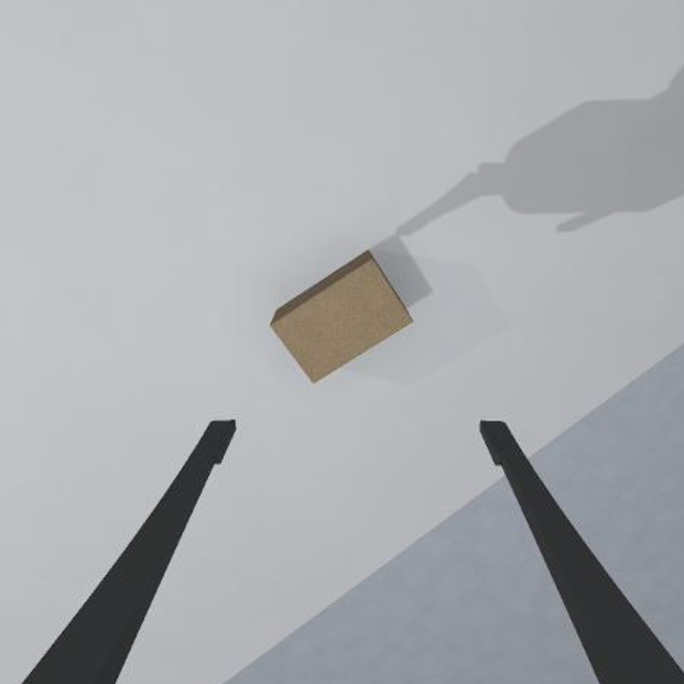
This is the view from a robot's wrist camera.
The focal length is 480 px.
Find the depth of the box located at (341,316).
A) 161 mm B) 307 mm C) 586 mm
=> B
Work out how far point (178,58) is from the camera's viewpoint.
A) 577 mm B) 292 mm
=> B
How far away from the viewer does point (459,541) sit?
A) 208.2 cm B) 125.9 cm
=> B
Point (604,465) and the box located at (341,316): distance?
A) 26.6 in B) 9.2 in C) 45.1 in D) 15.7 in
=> C
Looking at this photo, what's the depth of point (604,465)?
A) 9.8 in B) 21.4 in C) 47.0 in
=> C
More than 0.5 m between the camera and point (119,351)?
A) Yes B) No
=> B
